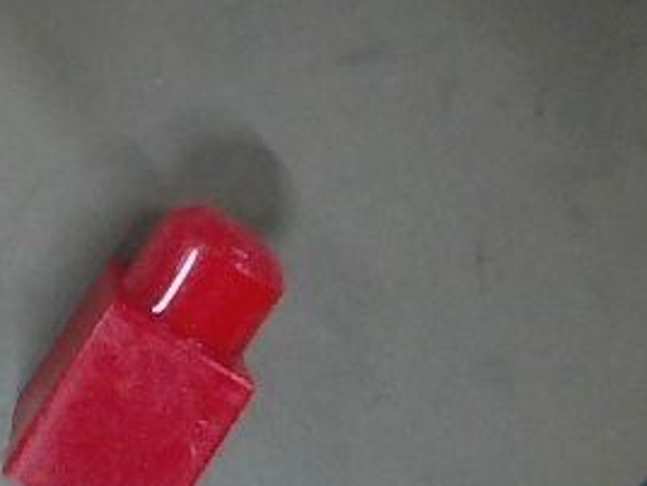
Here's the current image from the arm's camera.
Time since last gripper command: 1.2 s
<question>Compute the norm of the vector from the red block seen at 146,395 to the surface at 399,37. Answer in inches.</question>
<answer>3.4</answer>
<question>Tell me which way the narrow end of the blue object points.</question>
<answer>The object is red, not blue, and its narrow end points up and to the right.</answer>
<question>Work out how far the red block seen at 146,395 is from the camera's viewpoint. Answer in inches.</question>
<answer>7.8</answer>
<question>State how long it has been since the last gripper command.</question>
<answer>1.2 s</answer>
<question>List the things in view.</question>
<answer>red block, grey surface</answer>
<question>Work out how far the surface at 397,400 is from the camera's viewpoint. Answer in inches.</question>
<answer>9.5</answer>
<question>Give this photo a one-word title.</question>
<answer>Block</answer>
